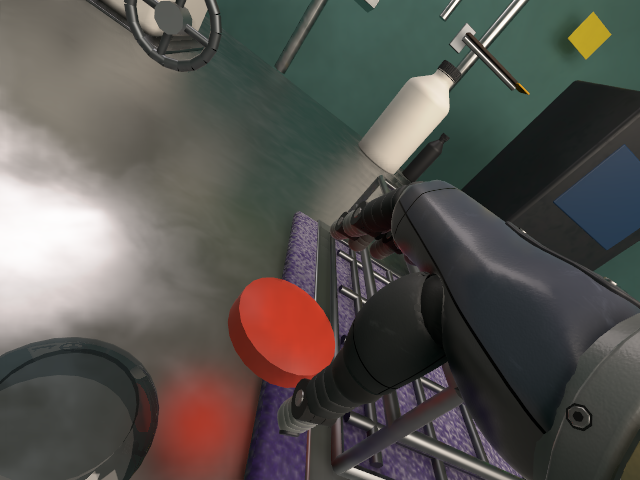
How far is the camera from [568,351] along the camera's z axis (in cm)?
6.2

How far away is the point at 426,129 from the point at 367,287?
939mm

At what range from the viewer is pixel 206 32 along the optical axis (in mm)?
996

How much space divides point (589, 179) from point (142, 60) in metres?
1.40

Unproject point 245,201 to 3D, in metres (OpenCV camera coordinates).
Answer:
(-0.098, -0.051, 0.425)

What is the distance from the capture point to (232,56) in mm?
980

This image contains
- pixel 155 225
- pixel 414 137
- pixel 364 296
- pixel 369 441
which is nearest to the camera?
pixel 369 441

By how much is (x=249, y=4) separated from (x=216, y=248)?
2.08 metres

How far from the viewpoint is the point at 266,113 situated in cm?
77.2

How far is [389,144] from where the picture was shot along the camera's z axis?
3.609ft

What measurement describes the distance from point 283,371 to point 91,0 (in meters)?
0.76

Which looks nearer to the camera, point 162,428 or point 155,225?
point 162,428

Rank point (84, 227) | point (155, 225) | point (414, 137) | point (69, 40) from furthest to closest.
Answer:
point (414, 137) → point (69, 40) → point (155, 225) → point (84, 227)

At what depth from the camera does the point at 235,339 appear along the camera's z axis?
7.06 inches

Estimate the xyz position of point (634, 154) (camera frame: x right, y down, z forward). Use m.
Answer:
(1.076, -0.293, 1.107)

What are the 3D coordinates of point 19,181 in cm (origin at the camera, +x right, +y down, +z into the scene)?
(-22.7, -4.4, 24.5)

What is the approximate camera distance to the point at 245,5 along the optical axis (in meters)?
1.87

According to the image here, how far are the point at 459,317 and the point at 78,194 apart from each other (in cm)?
30.8

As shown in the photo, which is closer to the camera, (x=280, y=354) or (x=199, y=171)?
(x=280, y=354)

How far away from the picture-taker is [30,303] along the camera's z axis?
19.2 cm

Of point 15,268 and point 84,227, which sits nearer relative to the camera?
point 15,268

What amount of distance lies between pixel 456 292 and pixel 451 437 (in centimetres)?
30.6

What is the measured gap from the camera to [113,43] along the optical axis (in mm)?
523
